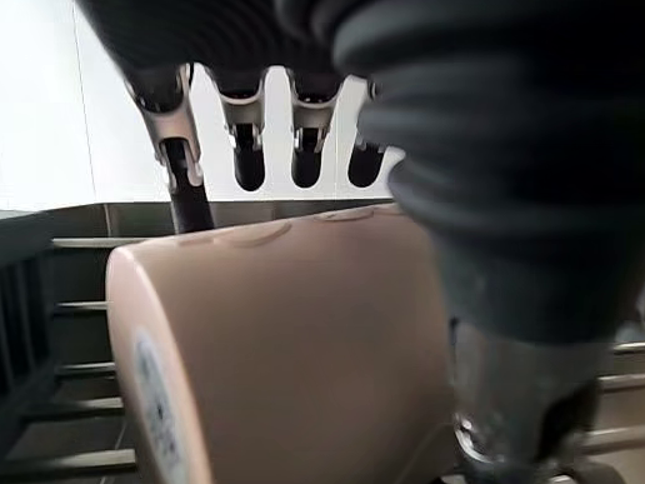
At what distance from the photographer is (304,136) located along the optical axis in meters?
0.17

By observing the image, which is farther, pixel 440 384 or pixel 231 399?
pixel 440 384

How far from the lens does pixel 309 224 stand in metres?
0.10

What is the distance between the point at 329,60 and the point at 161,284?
0.06 metres

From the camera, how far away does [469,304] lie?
64 mm

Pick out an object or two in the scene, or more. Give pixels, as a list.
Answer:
- cup (295, 367)

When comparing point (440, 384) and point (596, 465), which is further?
point (596, 465)

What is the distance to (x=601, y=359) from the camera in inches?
2.51

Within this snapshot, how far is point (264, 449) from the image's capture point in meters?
0.07

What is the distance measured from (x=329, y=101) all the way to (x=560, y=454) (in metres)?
0.12

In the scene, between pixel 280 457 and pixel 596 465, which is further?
pixel 596 465

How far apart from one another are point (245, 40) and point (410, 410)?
0.279 feet

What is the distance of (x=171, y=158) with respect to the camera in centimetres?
12.8

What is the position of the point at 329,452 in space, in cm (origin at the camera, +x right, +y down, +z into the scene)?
(0.1, 4.3, 7.7)

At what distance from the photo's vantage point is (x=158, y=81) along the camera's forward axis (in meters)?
0.10

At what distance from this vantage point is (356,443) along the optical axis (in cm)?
8.0

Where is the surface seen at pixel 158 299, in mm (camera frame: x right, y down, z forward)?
(-32, 11, 75)

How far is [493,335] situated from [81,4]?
93 mm
